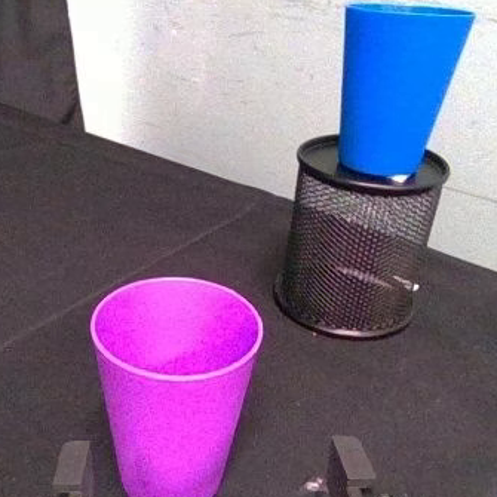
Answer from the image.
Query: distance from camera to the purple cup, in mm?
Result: approx. 188mm
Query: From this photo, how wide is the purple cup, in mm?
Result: approx. 54mm
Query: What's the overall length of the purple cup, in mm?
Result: approx. 95mm
